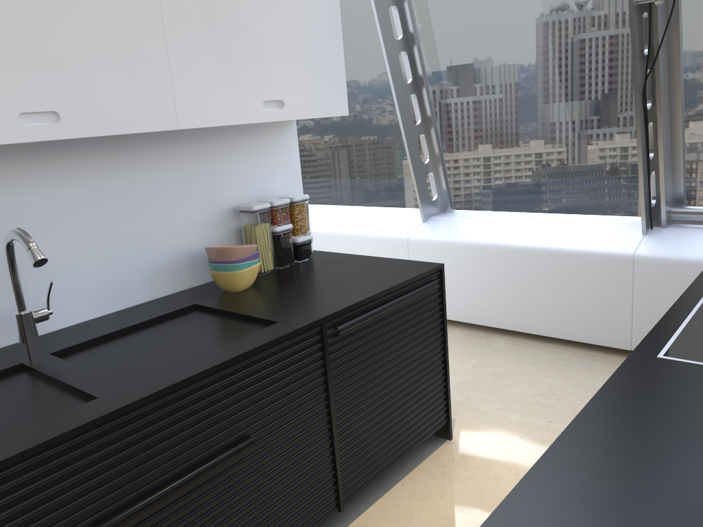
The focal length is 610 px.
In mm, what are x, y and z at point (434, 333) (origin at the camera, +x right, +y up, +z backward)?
(368, -308, -2688)

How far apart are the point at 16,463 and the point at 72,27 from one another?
1.24 metres

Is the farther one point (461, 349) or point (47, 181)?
point (461, 349)

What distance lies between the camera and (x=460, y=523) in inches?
89.9

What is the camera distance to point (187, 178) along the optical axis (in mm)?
2575

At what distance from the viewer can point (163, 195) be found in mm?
2494

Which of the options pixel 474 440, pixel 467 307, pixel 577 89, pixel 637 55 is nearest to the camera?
pixel 474 440

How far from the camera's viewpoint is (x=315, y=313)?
2130 millimetres

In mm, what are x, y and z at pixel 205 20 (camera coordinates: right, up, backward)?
(-521, 866, -2173)

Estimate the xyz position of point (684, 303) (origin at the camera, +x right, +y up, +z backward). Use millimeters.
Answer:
(1051, -127, -1920)

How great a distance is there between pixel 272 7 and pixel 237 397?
60.1 inches

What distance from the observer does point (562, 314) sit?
3.77 m

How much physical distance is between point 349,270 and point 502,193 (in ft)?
6.77

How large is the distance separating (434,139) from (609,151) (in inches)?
47.9

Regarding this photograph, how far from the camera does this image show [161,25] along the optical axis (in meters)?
2.04

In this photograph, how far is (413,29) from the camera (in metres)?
4.10

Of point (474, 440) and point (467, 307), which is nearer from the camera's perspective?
point (474, 440)

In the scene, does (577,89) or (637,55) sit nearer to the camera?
(637,55)

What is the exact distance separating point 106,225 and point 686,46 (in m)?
3.02

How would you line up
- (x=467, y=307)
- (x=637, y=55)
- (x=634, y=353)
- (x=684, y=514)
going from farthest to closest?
(x=467, y=307) > (x=637, y=55) > (x=634, y=353) > (x=684, y=514)

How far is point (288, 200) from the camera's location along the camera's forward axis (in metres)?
2.81

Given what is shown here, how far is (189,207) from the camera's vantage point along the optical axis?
2596 mm

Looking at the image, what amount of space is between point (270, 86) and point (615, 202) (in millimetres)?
2500
